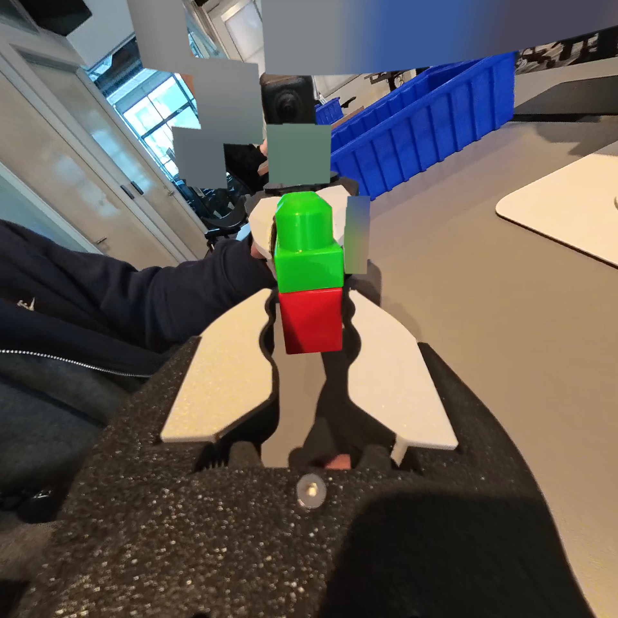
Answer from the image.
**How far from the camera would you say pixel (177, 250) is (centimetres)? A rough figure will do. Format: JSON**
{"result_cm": 314}

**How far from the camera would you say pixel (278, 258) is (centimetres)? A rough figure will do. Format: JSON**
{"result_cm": 12}

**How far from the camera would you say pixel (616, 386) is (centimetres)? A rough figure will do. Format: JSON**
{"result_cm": 14}

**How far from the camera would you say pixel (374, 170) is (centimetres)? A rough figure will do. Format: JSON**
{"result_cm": 44}

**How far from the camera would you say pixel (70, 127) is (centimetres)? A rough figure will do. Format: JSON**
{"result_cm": 240}

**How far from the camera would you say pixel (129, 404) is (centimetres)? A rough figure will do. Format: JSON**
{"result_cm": 7}

